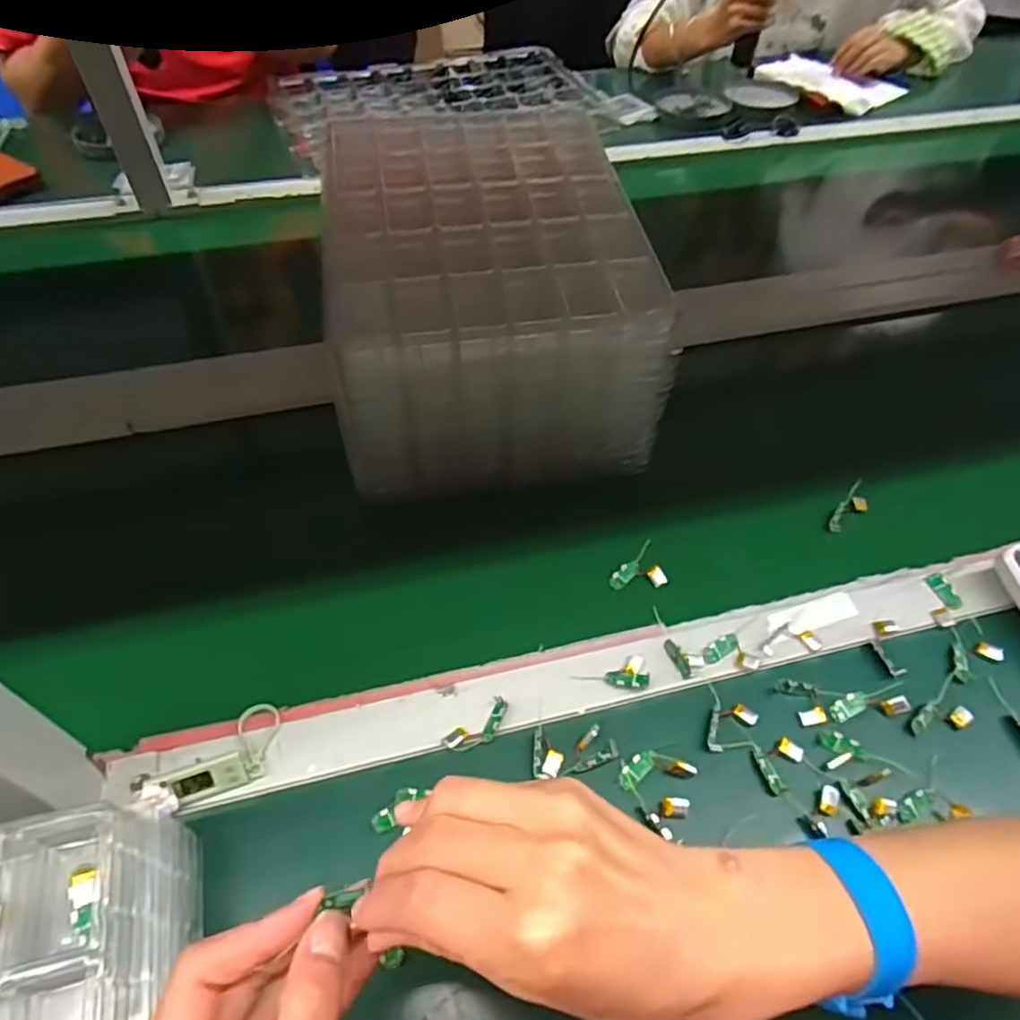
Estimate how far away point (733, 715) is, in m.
0.424
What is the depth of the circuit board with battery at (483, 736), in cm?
42.6
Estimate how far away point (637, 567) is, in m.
0.508
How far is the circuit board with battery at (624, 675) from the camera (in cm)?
45.0
